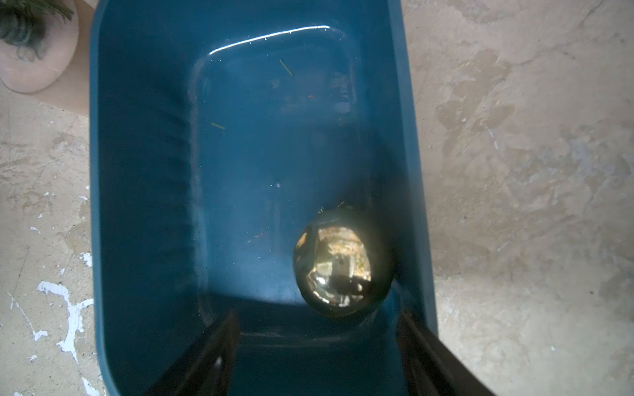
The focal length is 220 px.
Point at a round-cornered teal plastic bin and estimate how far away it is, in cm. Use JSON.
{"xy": [144, 172], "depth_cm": 14.2}
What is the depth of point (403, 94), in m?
0.097
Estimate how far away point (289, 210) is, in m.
0.166
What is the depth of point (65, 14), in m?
0.148
